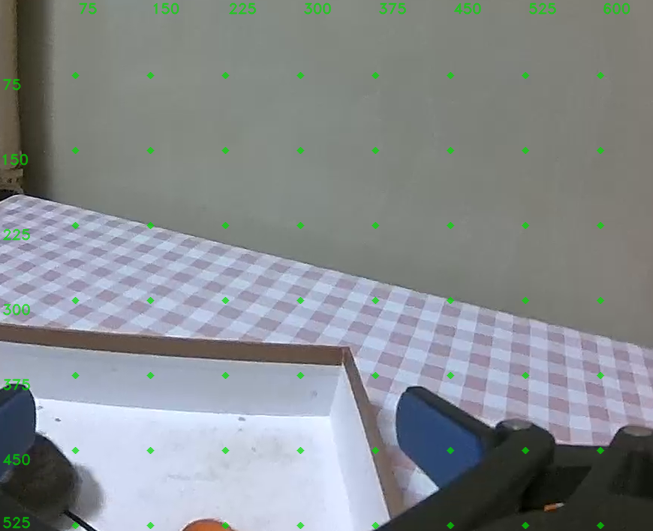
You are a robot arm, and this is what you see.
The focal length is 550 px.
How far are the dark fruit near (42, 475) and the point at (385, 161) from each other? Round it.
I get 38 cm.
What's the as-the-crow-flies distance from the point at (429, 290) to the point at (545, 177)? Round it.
Roughly 15 cm in a straight line.
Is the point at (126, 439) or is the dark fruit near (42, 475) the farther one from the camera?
Probably the point at (126, 439).
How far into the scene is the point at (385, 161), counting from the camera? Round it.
Roughly 48 cm.
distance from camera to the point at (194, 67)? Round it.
Looks like 51 cm.
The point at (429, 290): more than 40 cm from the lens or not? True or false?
True
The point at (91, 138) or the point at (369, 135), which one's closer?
That's the point at (369, 135).
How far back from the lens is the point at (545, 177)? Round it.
Approximately 44 cm.
